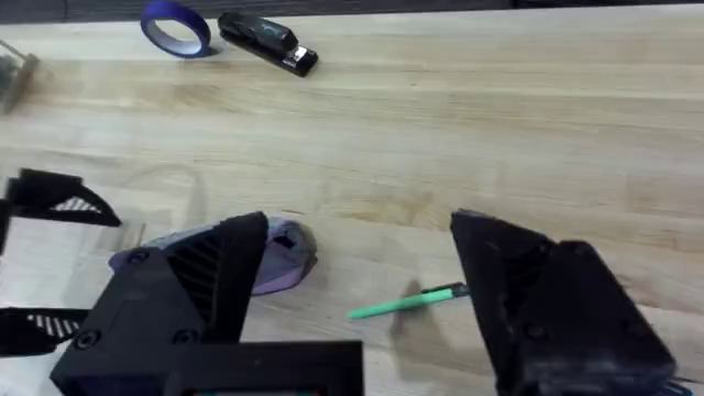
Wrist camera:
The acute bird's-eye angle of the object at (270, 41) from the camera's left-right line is 33 degrees.
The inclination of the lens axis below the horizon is 64 degrees.
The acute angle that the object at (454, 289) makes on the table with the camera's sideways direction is 10 degrees.
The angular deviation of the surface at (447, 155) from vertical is 90 degrees.
